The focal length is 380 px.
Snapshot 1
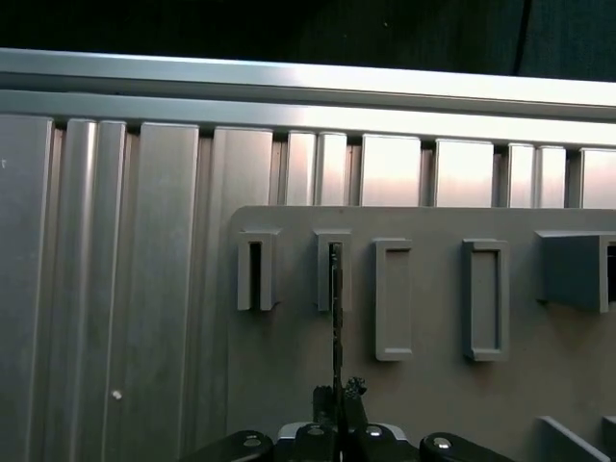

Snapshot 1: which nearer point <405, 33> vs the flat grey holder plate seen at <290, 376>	flat grey holder plate seen at <290, 376>
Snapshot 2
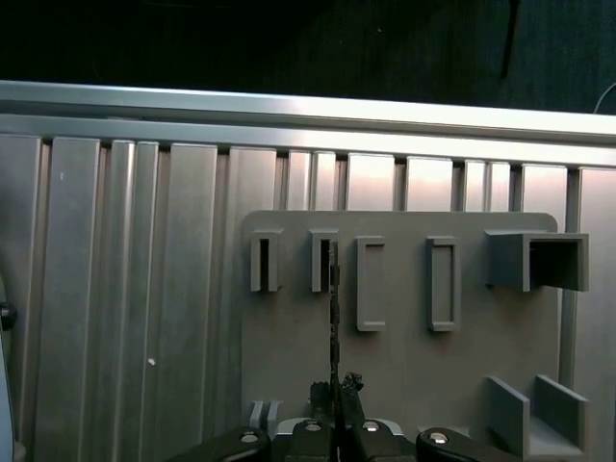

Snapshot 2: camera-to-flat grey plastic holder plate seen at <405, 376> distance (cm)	24.7
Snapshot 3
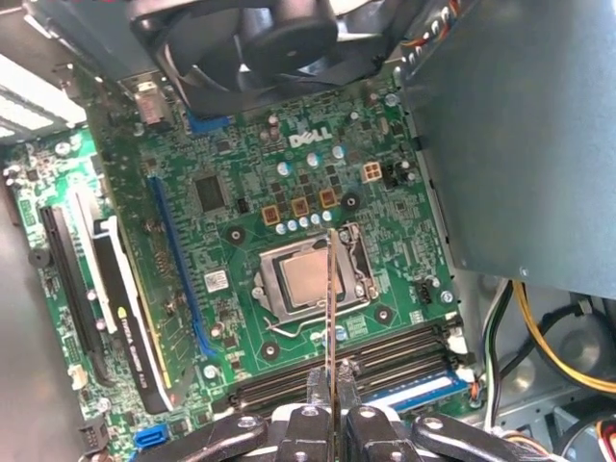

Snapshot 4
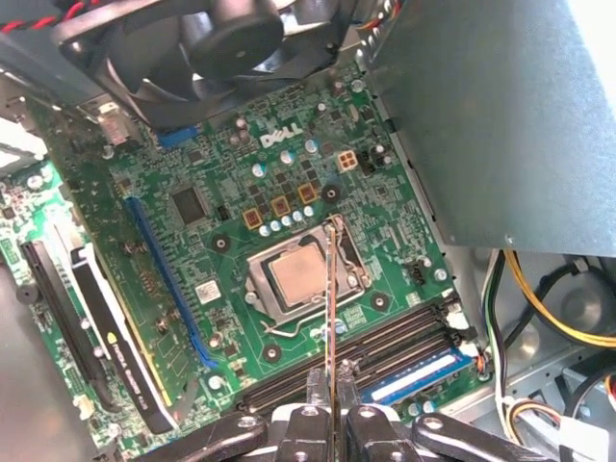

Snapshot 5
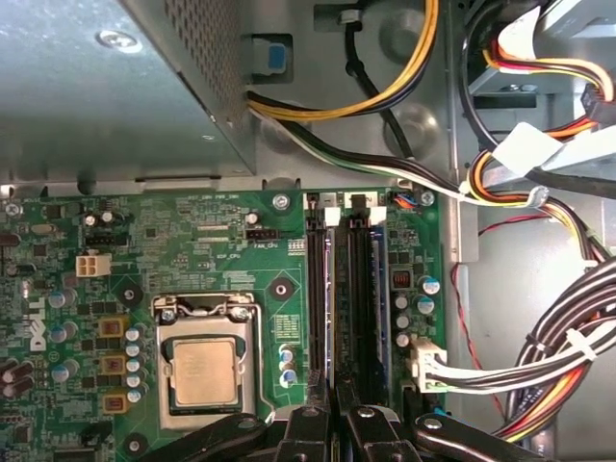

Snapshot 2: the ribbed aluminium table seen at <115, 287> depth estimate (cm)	25.0
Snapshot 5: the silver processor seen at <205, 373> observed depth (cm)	18.6
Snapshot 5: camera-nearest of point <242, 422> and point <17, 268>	point <242, 422>
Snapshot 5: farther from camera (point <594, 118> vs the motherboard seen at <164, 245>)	motherboard seen at <164, 245>
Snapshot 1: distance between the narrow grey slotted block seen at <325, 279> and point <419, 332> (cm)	5.6
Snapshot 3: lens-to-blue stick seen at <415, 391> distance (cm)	22.7
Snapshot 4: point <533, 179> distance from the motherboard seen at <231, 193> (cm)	16.1
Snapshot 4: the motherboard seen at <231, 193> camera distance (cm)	23.6
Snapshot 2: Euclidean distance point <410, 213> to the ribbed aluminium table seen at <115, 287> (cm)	20.0
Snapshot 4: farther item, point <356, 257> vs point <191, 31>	point <356, 257>
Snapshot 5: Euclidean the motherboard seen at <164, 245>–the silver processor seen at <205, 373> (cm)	6.6
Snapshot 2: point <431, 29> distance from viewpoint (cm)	107.6
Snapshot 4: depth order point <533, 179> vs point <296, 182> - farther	point <296, 182>
